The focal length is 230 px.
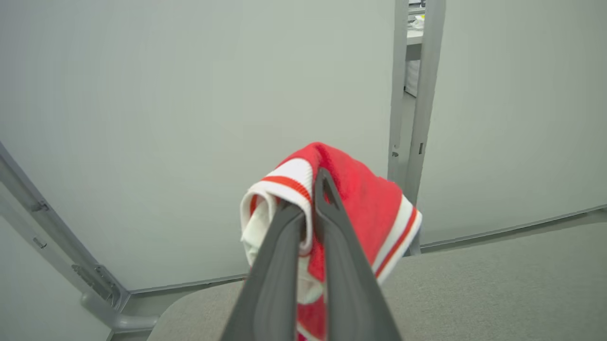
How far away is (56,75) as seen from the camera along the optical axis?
46.9 centimetres

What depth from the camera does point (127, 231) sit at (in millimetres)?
691

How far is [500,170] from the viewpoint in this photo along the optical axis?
2.199 feet

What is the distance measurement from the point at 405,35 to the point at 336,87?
178 millimetres

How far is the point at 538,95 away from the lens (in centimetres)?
56.3

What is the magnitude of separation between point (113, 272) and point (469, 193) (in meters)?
1.21

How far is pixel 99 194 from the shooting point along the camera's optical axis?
24.41 inches

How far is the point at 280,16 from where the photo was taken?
455mm

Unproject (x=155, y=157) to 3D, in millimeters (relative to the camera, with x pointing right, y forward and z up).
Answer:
(-373, 580, 15)

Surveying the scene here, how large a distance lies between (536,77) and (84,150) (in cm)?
113.1

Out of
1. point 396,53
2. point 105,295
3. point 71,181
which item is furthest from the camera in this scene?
point 105,295

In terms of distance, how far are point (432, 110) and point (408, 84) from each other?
90 mm

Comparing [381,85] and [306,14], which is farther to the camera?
[381,85]

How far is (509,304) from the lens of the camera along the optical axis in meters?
0.38

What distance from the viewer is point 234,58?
0.48 meters

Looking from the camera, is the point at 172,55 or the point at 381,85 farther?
the point at 381,85

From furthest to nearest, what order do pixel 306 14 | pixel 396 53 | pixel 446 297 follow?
pixel 396 53 → pixel 306 14 → pixel 446 297

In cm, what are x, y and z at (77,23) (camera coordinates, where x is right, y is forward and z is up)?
(-44.6, 42.8, 27.7)

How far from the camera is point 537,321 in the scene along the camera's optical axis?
344mm

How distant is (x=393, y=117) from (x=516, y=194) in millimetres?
538

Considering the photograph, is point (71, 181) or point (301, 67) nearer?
point (301, 67)

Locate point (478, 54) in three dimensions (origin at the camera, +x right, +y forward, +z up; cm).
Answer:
(39.6, 50.8, 24.6)

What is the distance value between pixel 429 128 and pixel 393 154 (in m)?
0.11
